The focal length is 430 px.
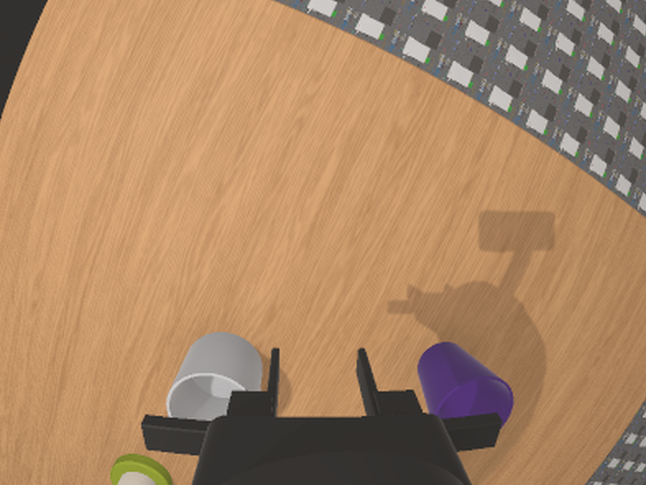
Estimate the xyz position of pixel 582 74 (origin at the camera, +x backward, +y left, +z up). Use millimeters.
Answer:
(-1322, -991, 612)

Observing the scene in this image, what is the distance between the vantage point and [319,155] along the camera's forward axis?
1.438 feet

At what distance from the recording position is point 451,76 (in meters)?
1.29

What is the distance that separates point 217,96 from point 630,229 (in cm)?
56.0

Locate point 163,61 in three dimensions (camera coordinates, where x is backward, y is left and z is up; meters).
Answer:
(-0.403, 0.168, 0.191)

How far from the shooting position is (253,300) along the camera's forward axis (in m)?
0.47

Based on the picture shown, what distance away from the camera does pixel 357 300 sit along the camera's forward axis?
1.564ft

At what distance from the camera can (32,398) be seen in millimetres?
479

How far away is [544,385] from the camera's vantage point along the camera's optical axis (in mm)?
530

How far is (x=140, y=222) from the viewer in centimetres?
43.9

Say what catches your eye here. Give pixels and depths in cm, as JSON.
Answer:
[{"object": "mug", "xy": [214, 392], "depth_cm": 48.6}, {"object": "cup", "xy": [456, 370], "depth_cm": 41.5}]

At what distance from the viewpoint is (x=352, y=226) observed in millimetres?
458
